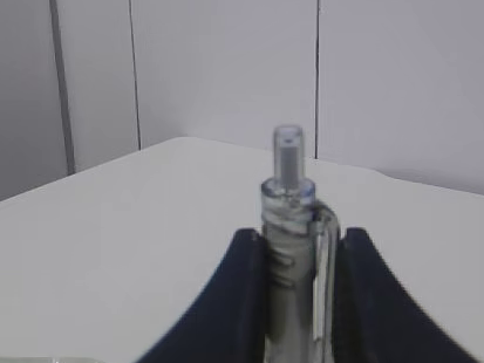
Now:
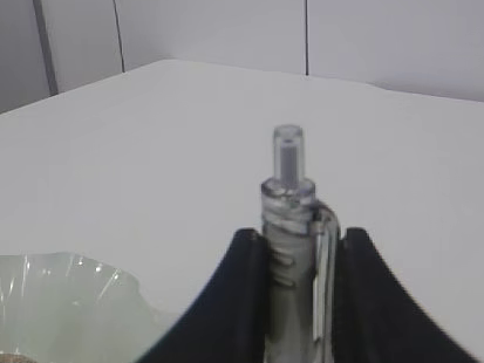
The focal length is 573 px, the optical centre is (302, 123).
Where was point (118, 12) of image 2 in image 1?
[139, 90]
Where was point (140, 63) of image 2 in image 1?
[155, 141]
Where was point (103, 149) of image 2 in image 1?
[120, 232]
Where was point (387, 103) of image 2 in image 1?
[392, 192]
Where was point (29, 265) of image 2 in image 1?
out of view
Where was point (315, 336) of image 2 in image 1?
moved
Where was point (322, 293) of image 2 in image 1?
moved
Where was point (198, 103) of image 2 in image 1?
[211, 185]
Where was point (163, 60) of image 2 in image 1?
[178, 137]
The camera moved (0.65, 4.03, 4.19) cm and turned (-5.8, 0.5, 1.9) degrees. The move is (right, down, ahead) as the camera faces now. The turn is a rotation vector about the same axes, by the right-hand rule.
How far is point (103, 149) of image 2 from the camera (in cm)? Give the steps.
Match in image 1: (120, 232)
Lens distortion: small
Corrected for the turn = (120, 232) rotated by (5.8, -0.5, -1.9) degrees = (120, 179)
Disparity in y = 179 - 149 = 30 px
Pixels from centre = 179 - 123 = 56 px
Depth = (focal length * move down - pixels from centre * move ahead) / disparity = (573 * 4.03 - 56 * 4.19) / 30 = (2309.19 - 234.64) / 30 = 2074.55 / 30 = 69.2 cm
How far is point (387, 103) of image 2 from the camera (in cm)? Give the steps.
Match in image 1: (392, 192)
Lens distortion: small
Corrected for the turn = (392, 192) rotated by (5.8, -0.5, -1.9) degrees = (388, 131)
Disparity in y = 131 - 103 = 28 px
Pixels from centre = 131 - 123 = 8 px
Depth = (focal length * move down - pixels from centre * move ahead) / disparity = (573 * 4.03 - 8 * 4.19) / 28 = (2309.19 - 33.52) / 28 = 2275.67 / 28 = 81.3 cm
